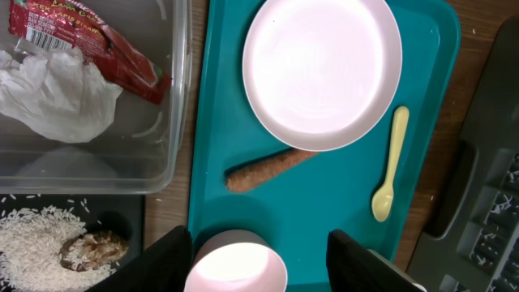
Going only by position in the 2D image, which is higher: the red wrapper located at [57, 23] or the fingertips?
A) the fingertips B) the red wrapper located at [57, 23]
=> B
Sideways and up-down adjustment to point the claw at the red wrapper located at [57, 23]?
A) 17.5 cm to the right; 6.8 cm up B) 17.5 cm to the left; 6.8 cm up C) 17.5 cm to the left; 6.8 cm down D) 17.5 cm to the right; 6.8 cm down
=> B
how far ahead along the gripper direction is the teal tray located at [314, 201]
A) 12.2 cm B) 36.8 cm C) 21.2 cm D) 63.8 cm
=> C
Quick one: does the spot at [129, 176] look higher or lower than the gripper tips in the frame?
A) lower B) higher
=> B
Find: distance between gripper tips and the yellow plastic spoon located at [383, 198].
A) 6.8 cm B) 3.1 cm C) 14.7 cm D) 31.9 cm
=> D
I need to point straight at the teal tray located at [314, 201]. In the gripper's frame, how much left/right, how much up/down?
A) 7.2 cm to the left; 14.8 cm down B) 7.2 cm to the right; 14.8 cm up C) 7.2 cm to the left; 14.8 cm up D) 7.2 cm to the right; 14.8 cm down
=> D
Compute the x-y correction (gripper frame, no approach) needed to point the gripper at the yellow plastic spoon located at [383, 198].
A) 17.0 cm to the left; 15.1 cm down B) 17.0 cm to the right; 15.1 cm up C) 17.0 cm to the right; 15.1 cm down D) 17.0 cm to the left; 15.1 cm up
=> C
